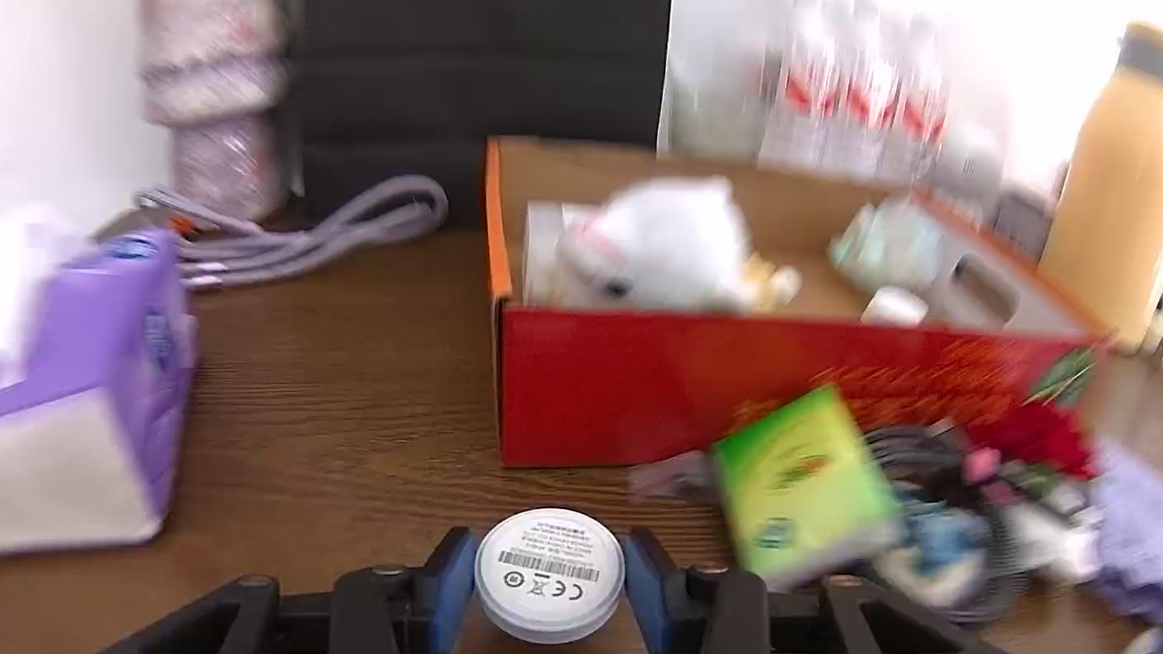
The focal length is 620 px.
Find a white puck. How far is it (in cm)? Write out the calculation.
Pixel: (548, 575)
Endpoints: (474, 576), (624, 576)
Apparent span = 624 - 474 = 150 px
True span ≈ 3.2 cm
Distance = focal length * true span / apparent span = 620 * 3.2 / 150 = 13.2 cm
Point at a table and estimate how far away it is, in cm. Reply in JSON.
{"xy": [357, 408], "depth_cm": 25.4}
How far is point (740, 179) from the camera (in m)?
0.389
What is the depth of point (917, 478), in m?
0.205
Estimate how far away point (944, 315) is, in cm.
37.0
